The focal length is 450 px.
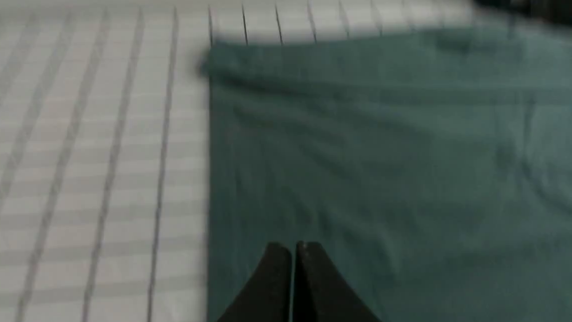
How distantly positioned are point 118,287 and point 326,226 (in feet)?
0.535

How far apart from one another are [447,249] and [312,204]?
0.112m

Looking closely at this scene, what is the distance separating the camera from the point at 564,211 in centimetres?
37.9

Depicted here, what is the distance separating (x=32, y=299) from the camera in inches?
12.58

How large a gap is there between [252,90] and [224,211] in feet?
0.455

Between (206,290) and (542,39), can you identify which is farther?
(542,39)

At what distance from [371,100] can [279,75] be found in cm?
9.6

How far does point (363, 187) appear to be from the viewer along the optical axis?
1.273ft

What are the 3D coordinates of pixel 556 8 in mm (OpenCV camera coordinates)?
(310, -175, 521)

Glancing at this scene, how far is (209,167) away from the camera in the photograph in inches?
15.49

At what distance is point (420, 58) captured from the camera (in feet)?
1.585

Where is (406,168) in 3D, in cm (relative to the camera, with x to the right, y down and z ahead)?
(10.7, 0.7, 40.1)

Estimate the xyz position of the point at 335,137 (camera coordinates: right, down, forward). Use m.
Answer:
(0.045, -0.021, 0.417)

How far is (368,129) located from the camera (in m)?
0.425

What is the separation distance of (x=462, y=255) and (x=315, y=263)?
0.290m

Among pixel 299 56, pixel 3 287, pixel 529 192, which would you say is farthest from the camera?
pixel 299 56

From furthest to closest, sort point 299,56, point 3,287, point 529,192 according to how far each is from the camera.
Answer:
point 299,56
point 529,192
point 3,287

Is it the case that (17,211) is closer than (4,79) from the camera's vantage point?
Yes

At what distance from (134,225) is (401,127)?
0.253 m

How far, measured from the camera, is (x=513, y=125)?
1.419ft

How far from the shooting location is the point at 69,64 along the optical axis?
0.461 metres

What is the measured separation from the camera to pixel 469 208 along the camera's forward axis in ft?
1.242

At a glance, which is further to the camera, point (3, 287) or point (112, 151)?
point (112, 151)
